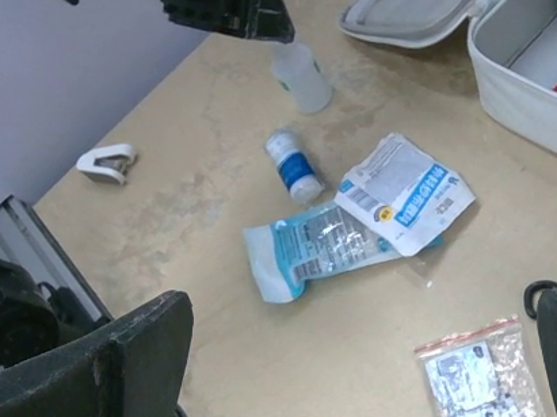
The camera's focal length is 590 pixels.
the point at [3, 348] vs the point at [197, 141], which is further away point at [197, 141]
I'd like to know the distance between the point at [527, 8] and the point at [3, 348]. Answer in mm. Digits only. 545
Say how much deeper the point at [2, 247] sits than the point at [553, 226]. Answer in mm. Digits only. 302
